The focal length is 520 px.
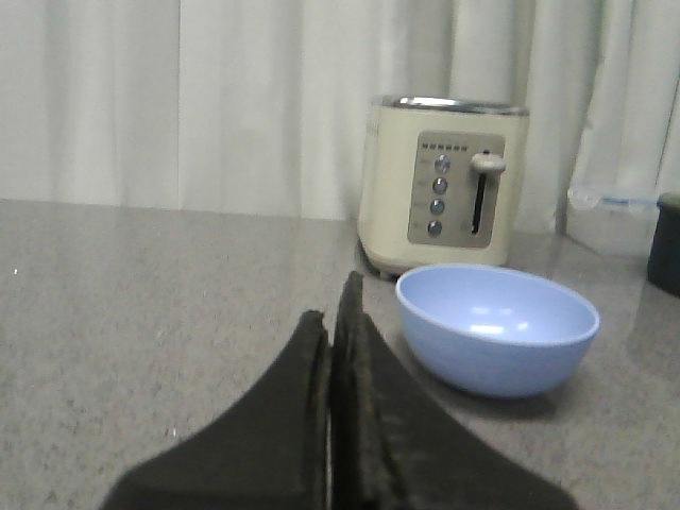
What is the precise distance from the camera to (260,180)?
2.549ft

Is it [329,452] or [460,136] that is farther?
[460,136]

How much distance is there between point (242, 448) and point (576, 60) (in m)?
0.806

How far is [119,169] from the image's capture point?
0.770 metres

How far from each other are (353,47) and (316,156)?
16.2 centimetres

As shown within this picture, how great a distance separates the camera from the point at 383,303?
48.9 centimetres

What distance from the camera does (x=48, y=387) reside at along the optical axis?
0.321 meters

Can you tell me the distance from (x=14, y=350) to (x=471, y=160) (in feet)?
1.320

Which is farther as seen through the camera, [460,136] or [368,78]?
[368,78]

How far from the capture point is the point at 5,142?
758 mm

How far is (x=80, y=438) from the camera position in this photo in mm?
278

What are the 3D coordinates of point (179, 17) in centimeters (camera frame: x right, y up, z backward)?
(-22.0, 29.1, -71.5)

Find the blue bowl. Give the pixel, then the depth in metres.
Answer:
[498, 327], 0.410 metres

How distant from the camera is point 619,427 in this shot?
321 millimetres

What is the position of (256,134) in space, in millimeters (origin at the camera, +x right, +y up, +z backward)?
(-123, 141, -759)

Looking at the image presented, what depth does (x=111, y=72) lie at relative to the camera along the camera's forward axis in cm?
73.4

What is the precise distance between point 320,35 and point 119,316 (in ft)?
1.577

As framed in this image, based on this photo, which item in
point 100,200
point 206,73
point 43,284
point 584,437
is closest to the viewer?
point 584,437
